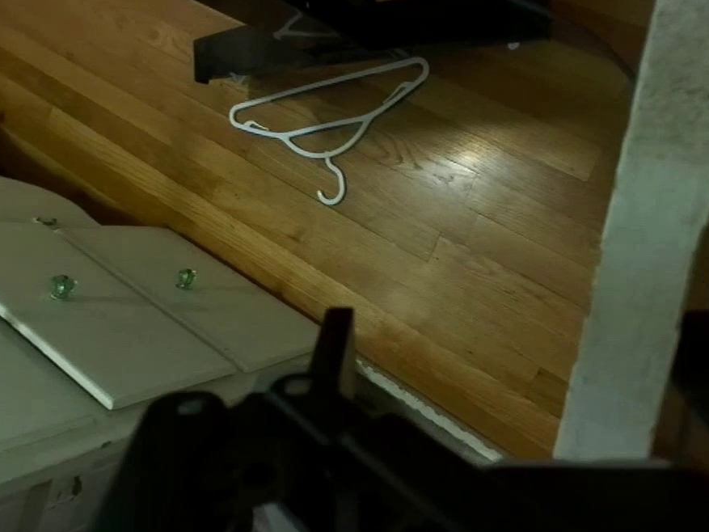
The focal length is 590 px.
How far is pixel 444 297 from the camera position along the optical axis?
0.992 meters

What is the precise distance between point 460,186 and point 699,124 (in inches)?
33.47

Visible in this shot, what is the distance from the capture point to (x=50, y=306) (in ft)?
2.605

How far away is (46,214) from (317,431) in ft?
3.731

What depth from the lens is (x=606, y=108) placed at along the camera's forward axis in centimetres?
84.4

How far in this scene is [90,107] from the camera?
4.628ft

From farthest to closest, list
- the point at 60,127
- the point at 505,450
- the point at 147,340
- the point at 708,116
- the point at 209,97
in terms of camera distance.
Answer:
1. the point at 60,127
2. the point at 209,97
3. the point at 505,450
4. the point at 147,340
5. the point at 708,116

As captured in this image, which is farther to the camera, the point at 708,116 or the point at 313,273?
the point at 313,273

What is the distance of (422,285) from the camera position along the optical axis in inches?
39.76

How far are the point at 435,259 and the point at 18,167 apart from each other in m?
1.144

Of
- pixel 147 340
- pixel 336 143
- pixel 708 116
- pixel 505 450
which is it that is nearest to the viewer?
pixel 708 116

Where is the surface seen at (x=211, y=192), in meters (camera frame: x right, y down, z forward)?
(-0.290, -0.149, 1.237)

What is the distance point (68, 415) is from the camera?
629 mm

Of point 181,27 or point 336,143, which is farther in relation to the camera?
point 181,27

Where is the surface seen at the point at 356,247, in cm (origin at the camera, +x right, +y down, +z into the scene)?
(0.6, -3.4, 107.2)

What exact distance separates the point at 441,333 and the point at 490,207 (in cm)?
22.7

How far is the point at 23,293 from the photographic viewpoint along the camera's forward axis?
79.8 cm

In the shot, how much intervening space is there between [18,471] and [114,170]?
947 millimetres

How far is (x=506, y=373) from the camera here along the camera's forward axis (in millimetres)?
943

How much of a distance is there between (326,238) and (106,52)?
2.338 ft

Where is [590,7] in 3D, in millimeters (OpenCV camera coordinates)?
(346, -378, 846)

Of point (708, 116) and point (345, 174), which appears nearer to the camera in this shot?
point (708, 116)

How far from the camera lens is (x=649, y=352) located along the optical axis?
139mm
